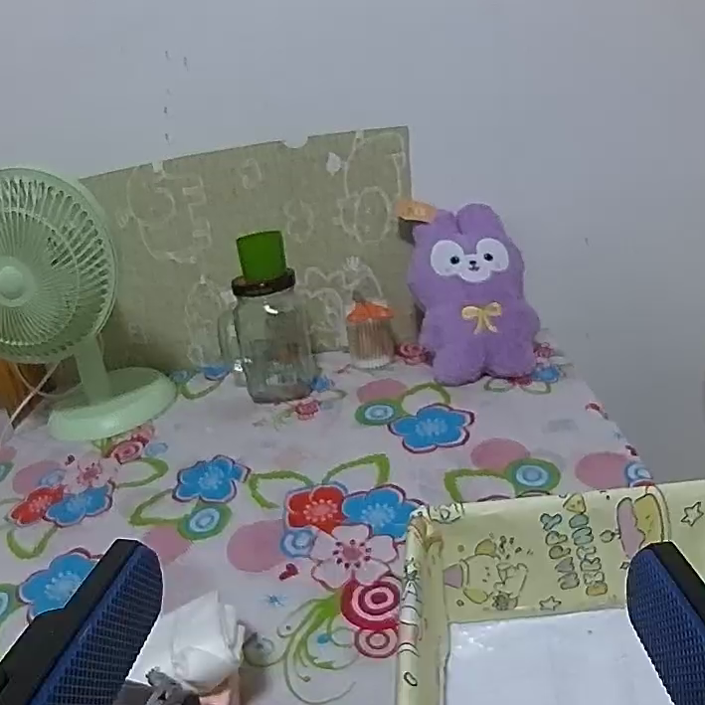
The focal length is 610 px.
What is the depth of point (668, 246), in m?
0.787
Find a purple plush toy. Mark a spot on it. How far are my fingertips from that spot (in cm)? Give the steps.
Where the fingertips would meet: at (397, 547), depth ~ 12.9 cm
Purple plush toy: at (466, 273), depth ~ 68.2 cm
Forward = object depth - fingertip depth = 68.2 - 12.9 = 55.3 cm
Right of the fingertips ~ 8.3 cm
Down from the fingertips ~ -15.4 cm
Distance = sqrt(forward**2 + right**2 + down**2) = sqrt(55.3**2 + 8.3**2 + (-15.4)**2) = 58.0 cm
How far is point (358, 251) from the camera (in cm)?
77.4
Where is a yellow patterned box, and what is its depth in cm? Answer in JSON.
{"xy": [533, 556], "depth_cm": 32.7}
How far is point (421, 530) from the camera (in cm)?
31.4
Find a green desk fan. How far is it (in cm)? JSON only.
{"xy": [25, 242], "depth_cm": 51.3}
